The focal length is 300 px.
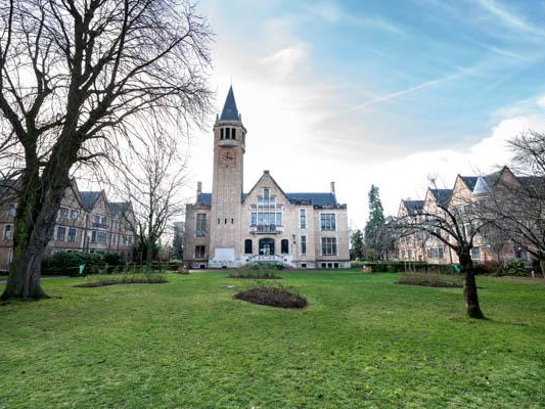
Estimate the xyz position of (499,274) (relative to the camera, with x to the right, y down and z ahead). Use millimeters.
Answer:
(21461, 6637, 28495)

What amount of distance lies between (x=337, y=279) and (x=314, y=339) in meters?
17.6

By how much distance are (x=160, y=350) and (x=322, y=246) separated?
139 feet

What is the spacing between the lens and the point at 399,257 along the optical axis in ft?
211

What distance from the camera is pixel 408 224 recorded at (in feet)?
31.0

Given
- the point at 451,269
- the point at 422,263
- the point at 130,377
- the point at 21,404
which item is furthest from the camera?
the point at 422,263

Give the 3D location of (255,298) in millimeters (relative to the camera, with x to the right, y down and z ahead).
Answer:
(-688, 3702, 11821)

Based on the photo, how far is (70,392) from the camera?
3929 mm

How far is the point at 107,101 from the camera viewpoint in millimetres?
10530

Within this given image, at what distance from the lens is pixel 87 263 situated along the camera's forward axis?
29.2 m

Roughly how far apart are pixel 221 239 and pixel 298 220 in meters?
11.8

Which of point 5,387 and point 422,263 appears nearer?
point 5,387

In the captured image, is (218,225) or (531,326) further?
(218,225)

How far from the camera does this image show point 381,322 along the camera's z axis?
8.34m

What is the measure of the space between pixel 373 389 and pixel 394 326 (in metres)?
4.15

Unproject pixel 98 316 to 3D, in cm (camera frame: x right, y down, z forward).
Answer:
(-508, 328, 870)

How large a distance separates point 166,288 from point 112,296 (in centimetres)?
323

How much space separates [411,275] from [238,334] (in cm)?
1775

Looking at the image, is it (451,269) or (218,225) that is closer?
(451,269)

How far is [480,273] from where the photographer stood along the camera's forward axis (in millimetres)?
30649

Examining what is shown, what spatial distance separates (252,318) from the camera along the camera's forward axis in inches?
340

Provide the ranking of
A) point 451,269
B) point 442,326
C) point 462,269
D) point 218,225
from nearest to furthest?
point 442,326, point 462,269, point 451,269, point 218,225

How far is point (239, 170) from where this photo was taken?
4543cm
